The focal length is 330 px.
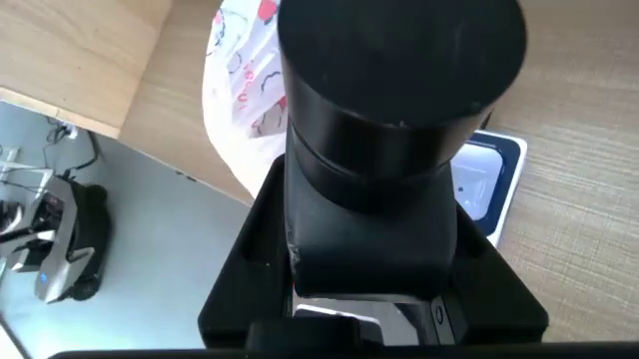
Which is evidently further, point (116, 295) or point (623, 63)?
point (116, 295)

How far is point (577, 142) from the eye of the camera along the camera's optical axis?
316 millimetres

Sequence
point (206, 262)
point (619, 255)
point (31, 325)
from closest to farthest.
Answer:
1. point (619, 255)
2. point (206, 262)
3. point (31, 325)

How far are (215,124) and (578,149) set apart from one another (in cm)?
38.6

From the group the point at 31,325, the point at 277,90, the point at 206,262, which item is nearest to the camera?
the point at 277,90

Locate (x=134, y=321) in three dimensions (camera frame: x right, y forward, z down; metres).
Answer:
(-0.878, 1.543, 0.682)

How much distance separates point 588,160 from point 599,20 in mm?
148

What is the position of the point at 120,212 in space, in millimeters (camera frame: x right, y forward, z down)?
(-1063, 1739, 180)

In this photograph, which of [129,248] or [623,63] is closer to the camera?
[623,63]

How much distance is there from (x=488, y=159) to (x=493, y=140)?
0.018m

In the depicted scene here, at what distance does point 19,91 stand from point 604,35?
2.709 ft

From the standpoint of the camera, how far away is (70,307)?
1808 millimetres

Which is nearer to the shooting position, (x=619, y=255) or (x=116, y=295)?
(x=619, y=255)

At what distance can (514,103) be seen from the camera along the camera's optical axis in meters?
0.350

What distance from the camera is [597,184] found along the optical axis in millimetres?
301

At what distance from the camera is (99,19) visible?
0.600 meters

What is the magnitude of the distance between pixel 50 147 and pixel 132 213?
1122mm

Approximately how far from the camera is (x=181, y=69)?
0.636m

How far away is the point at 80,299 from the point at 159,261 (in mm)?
573

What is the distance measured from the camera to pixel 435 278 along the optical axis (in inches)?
2.97

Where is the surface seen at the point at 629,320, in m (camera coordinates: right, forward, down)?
(0.266, 0.273, 0.120)

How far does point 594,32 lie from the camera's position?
32.7 centimetres

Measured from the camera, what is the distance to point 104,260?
68.28 inches
